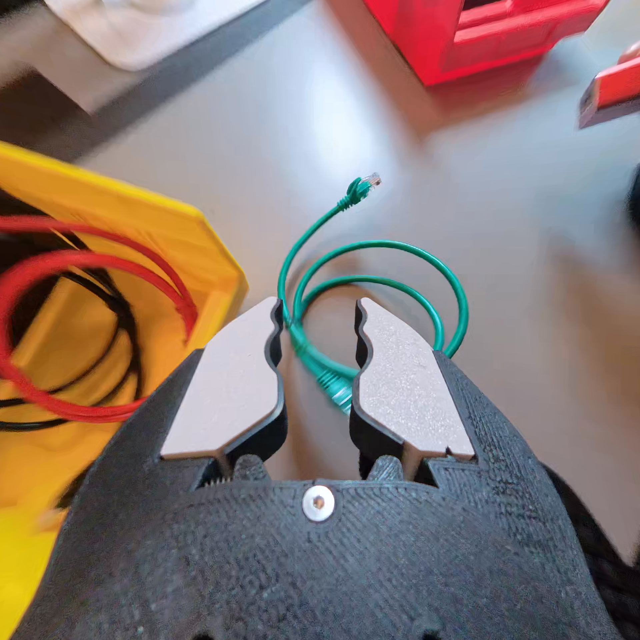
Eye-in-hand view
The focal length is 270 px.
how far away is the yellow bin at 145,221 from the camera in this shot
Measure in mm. 154 mm.
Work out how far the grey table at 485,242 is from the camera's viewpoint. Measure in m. 0.262 m.
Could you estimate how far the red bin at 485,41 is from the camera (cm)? 26.7 cm.
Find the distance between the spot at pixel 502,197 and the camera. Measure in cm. 27.7 cm.
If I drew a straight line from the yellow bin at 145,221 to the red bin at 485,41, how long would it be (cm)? 36.3 cm.
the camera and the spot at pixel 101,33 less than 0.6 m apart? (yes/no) Yes.
